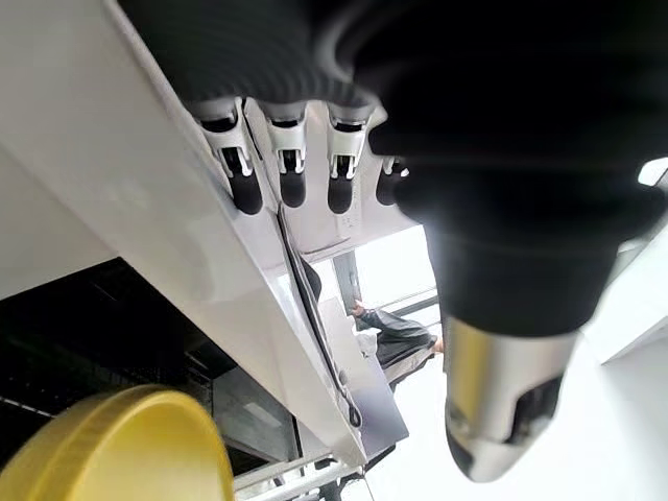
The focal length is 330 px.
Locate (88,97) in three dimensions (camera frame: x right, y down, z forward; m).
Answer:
(-0.068, -0.046, 0.088)

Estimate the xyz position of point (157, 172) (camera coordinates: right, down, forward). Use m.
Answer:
(-0.056, -0.030, 0.102)

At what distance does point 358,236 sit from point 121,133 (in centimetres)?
87.6

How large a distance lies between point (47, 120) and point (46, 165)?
15 millimetres

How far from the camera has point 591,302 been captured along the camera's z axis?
6.7 centimetres

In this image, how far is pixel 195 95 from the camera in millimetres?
87

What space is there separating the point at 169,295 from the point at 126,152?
55mm

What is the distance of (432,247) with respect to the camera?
0.248ft

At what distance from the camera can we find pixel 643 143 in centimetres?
5.0

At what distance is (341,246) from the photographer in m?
0.97

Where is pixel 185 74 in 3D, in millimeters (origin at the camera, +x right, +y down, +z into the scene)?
(-37, -47, 80)

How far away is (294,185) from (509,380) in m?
0.13

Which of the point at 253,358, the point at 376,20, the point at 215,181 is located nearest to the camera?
the point at 376,20

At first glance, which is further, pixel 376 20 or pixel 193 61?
pixel 193 61

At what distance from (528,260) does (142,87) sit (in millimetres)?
104

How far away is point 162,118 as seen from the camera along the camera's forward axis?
0.09 metres

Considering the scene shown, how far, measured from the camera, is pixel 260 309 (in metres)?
0.16

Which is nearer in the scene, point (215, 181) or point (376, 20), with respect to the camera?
point (376, 20)

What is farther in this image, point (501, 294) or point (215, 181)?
point (215, 181)

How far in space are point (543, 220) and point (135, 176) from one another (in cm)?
11.0

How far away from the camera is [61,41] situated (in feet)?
0.25

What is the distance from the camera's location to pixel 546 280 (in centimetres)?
6.5

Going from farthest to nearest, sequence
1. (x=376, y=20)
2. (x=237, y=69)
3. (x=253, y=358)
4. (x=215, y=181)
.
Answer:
(x=253, y=358), (x=215, y=181), (x=237, y=69), (x=376, y=20)
